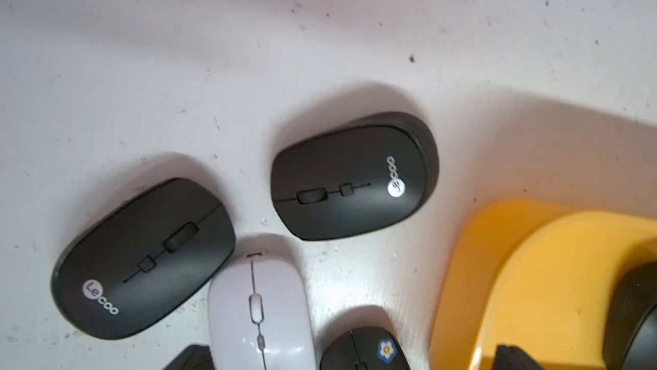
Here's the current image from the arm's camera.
If the black mouse located at (134, 267) were stacked directly on top of the white mouse located at (264, 357), which way would the black mouse located at (134, 267) have to shift sideways in the image: left or right?
Answer:
right
When the wrist drifts left in the image from above the black mouse located at (134, 267), is it going away from or toward the white mouse located at (264, 357)?
Answer:
away from
